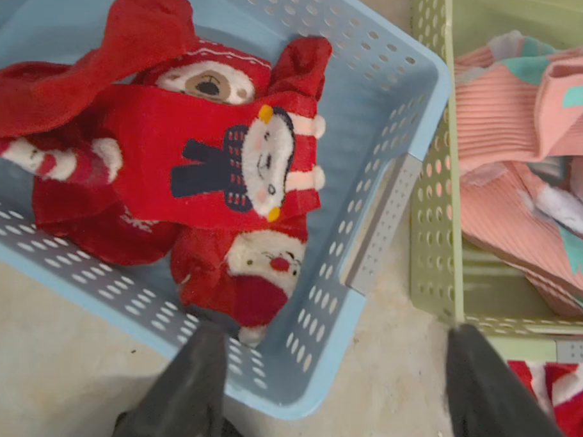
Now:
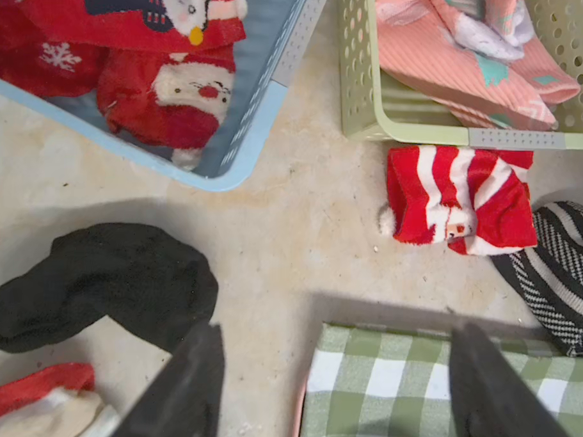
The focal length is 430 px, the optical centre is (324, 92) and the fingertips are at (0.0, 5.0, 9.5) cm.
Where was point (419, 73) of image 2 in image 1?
[496, 242]
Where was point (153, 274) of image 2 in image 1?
out of view
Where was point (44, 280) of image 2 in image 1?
out of view
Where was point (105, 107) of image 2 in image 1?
[178, 279]
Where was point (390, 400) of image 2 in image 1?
out of view
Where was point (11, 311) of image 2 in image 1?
out of view
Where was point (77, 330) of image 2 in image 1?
out of view
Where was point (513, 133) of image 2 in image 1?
out of view
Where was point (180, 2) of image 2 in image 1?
[260, 176]
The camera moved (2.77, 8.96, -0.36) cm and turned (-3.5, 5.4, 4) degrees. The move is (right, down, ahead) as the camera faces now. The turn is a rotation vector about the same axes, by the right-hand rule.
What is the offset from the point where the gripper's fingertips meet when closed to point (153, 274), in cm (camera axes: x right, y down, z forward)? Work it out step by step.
In image 1: out of view, so can't triangulate
Depth by eye ≈ 24.6 cm
Right of the camera ≈ -9.8 cm
Down from the camera ≈ 9.7 cm
Offset = (right, down, depth) - fingertips = (-9.8, 9.7, 24.6) - (0.0, 5.0, 9.5) = (-9.8, 4.7, 15.1) cm
Would the fingertips close on that exact spot? no
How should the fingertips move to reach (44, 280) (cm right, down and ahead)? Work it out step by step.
In image 1: out of view, so can't triangulate
Depth by eye ≈ 23.0 cm
Right of the camera ≈ -15.1 cm
Down from the camera ≈ 9.4 cm
Offset = (right, down, depth) - fingertips = (-15.1, 9.4, 23.0) - (0.0, 5.0, 9.5) = (-15.1, 4.4, 13.5) cm
Would the fingertips close on that exact spot? no
